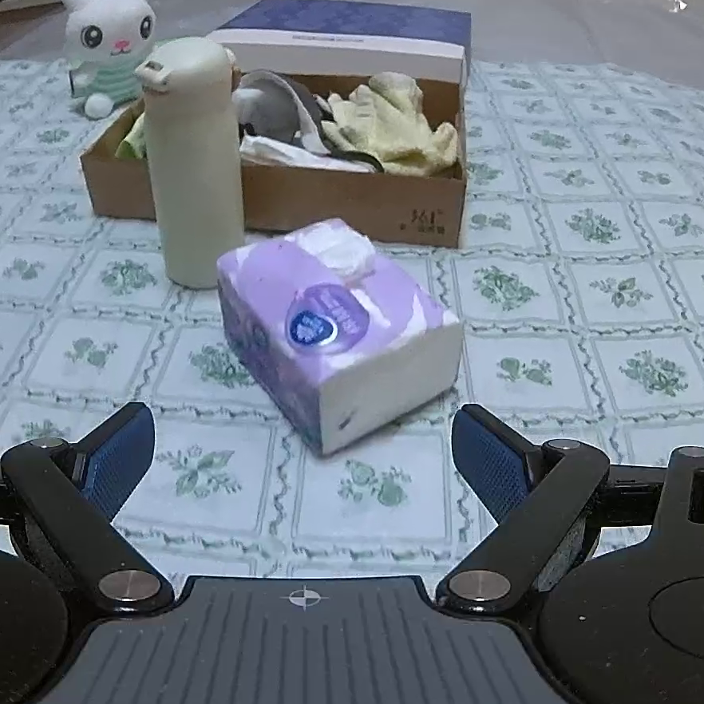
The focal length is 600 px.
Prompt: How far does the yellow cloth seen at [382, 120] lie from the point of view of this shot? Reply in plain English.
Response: The distance between the lens and the yellow cloth seen at [382, 120] is 0.548 m.

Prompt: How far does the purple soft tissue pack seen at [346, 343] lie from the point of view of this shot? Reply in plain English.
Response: The distance between the lens and the purple soft tissue pack seen at [346, 343] is 0.307 m.

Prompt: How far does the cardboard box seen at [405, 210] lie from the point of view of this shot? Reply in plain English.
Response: The distance between the lens and the cardboard box seen at [405, 210] is 0.473 m.

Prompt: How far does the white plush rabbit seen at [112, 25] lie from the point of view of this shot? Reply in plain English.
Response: The distance between the lens and the white plush rabbit seen at [112, 25] is 0.664 m.

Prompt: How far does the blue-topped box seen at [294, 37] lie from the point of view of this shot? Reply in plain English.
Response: The distance between the lens and the blue-topped box seen at [294, 37] is 0.763 m.

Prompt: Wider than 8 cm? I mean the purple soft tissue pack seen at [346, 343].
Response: yep

